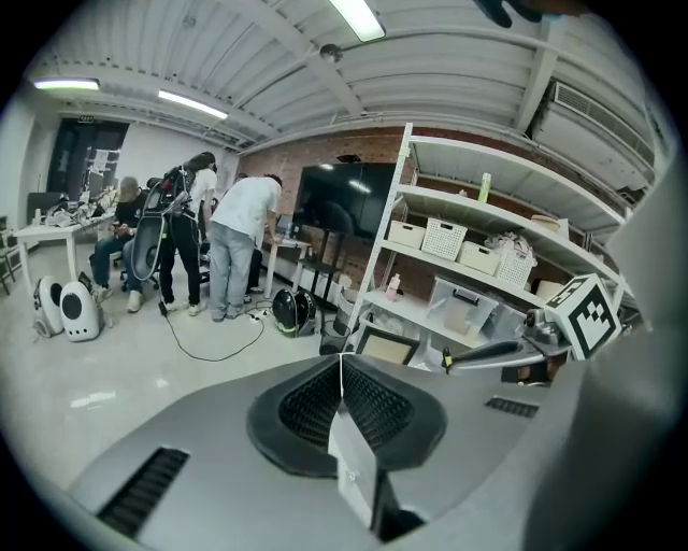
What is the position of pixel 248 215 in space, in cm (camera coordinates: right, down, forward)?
(-74.4, -50.5, 115.4)

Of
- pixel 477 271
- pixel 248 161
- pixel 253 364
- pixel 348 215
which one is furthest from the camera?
pixel 248 161

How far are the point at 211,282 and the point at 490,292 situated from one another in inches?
101.94

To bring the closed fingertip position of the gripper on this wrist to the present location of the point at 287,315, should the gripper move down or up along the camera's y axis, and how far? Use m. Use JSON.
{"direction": "down", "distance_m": 0.275}

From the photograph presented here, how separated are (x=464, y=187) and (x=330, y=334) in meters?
2.115

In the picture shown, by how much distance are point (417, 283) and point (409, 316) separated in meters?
0.689

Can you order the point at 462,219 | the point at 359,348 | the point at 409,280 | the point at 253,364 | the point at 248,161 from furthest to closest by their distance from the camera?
the point at 248,161
the point at 409,280
the point at 462,219
the point at 253,364
the point at 359,348

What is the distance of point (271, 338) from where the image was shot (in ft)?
4.388

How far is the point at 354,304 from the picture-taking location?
190.3cm

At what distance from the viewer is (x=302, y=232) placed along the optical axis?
2.429 m

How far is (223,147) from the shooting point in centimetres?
314.2

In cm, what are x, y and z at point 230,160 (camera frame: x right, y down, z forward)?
(-317.6, -337.8, 350.0)

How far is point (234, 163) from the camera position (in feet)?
11.868

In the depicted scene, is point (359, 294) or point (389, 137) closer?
point (359, 294)

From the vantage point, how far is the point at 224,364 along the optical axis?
0.909 m

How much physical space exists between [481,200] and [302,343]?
180.3cm

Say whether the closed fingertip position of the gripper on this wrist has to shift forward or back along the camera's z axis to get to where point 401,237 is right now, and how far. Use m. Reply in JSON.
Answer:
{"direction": "forward", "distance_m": 0.972}

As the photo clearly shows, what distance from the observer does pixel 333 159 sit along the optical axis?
2.060 meters

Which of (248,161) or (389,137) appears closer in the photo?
(389,137)

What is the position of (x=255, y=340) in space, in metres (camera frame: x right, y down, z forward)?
(-0.738, 0.535, 1.245)

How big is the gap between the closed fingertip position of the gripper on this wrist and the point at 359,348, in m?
0.349

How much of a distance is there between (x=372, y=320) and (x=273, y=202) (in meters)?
1.381

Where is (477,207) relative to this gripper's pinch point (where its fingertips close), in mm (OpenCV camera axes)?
(857, -505, 688)

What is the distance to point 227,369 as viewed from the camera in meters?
0.882

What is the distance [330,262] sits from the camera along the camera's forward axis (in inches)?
84.79

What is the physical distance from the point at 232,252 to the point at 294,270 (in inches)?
54.61

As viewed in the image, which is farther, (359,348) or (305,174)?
(305,174)
